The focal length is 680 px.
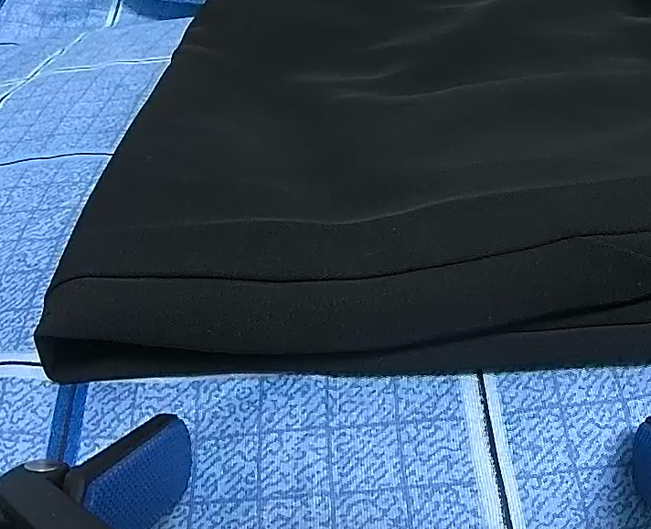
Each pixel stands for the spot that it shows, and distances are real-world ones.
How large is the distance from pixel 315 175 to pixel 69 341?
3.44 inches

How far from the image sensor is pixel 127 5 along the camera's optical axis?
475 mm

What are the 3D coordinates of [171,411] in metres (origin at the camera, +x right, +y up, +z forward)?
(-0.040, -0.038, 0.171)

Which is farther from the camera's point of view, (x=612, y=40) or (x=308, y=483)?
(x=612, y=40)

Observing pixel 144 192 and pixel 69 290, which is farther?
pixel 144 192

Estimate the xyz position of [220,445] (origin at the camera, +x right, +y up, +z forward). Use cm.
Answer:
(-2.6, -4.4, 16.2)

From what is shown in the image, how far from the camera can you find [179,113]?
0.24 metres

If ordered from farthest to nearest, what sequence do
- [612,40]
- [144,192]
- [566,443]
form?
[612,40] > [144,192] > [566,443]

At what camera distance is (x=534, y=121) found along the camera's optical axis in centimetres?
22.1

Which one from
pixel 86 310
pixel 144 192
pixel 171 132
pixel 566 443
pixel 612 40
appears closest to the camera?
pixel 566 443

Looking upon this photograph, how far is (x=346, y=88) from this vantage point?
249mm

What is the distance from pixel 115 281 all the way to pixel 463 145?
0.11 meters

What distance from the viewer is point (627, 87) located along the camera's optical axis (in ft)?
0.78

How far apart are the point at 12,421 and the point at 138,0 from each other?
1.273 ft

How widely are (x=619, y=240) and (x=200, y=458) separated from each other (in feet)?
0.39

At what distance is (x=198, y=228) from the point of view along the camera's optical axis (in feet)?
0.61

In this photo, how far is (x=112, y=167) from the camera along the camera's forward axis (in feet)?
0.72

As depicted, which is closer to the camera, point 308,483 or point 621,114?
point 308,483

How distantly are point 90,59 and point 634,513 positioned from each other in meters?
0.37

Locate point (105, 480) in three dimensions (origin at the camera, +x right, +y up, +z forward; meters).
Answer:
(-0.037, -0.035, 0.105)

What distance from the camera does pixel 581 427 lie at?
154 mm

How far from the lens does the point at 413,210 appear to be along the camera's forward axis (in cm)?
17.9

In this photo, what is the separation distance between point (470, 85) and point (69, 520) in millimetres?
207
